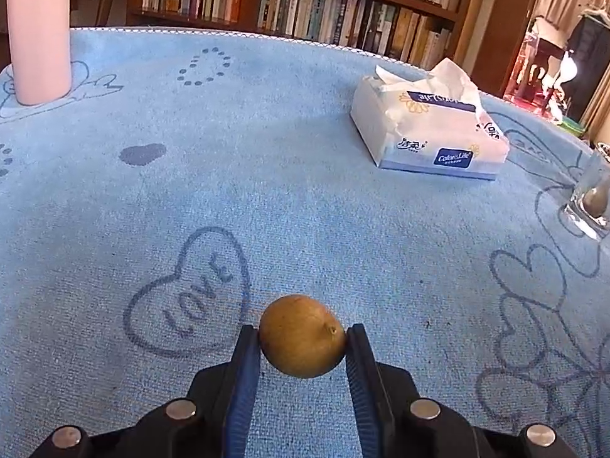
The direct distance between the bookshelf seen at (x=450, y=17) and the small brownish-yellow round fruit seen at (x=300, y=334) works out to 118.2 cm.
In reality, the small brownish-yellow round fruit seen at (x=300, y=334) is 2.7 cm wide.
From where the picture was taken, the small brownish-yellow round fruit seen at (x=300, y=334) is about 10.9 cm away.
